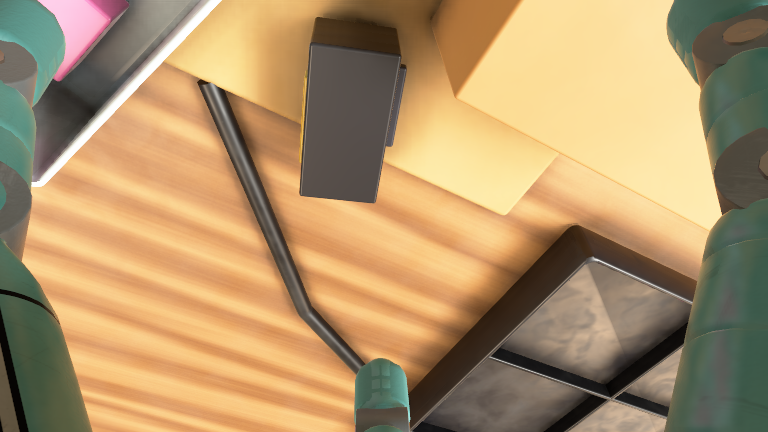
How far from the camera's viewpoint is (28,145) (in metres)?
0.083

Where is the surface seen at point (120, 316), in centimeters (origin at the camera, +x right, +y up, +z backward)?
(-25.2, -9.6, -50.2)

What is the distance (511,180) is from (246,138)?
0.204 meters

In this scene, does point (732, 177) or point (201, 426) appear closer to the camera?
point (732, 177)

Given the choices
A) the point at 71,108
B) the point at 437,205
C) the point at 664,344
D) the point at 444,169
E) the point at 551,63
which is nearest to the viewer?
the point at 551,63

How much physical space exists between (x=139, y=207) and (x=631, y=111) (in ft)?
1.191

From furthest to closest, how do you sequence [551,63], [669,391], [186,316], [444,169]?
1. [669,391]
2. [186,316]
3. [444,169]
4. [551,63]

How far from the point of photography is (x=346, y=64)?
0.296m

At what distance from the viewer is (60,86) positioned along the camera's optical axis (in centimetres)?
34.1

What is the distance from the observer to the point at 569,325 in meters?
0.525

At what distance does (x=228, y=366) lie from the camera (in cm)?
55.4

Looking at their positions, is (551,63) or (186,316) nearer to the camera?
(551,63)

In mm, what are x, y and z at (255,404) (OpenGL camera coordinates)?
(-146, -215, -599)

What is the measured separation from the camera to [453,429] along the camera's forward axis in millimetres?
635

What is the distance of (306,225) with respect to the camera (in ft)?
1.451

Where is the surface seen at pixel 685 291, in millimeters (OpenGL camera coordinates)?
(264, -66, -460)

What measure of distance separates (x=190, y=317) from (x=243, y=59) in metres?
0.276

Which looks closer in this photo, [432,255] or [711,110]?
[711,110]

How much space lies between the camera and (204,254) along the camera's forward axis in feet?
1.502

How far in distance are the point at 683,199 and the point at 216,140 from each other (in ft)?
1.014

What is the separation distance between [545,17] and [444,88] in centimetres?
13.8

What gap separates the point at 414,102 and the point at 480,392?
0.368 metres

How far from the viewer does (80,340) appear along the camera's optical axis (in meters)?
0.521
